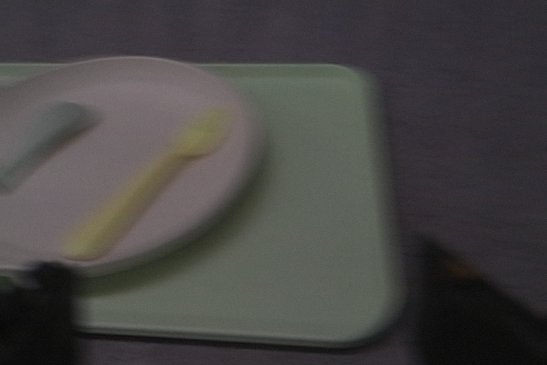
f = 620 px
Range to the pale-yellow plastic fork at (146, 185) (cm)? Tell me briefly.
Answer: 40.7 centimeters or so.
